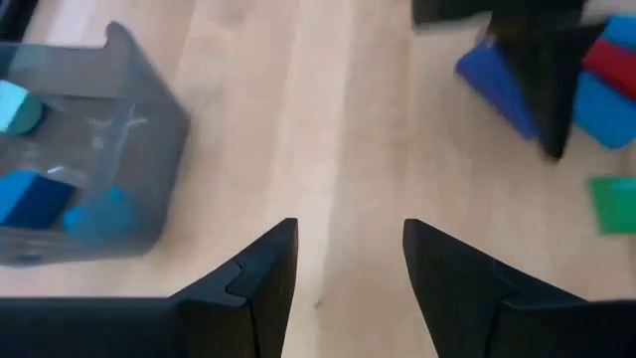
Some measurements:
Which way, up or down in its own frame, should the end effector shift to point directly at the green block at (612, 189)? down
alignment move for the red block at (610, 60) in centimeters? right by 18.5, then up by 5.9
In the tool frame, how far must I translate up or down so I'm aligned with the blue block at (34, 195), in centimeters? down by 3.0
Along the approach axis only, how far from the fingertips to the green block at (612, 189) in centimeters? 9.8
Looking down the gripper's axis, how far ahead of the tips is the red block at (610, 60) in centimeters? 13.4
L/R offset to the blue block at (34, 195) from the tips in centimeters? left by 21.3
